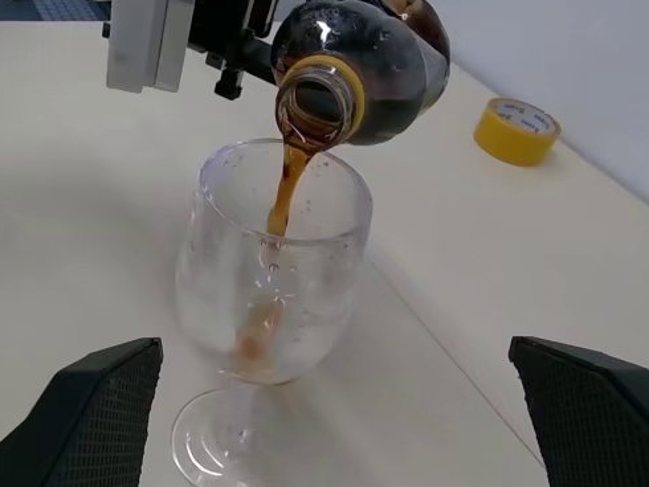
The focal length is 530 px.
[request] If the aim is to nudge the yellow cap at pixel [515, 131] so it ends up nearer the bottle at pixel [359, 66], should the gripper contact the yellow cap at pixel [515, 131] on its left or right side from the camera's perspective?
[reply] right
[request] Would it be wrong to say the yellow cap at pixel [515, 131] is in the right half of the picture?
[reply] no
